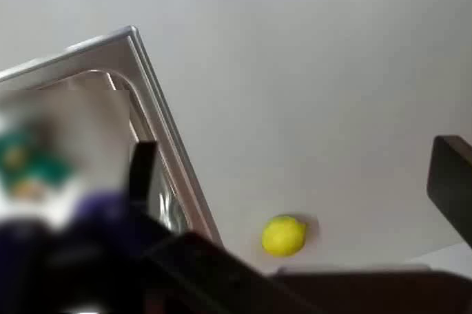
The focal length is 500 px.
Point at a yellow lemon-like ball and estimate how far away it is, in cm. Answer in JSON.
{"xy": [284, 235], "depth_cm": 68.9}
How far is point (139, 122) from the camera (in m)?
0.685
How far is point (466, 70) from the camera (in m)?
0.653
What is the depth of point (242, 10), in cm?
59.4
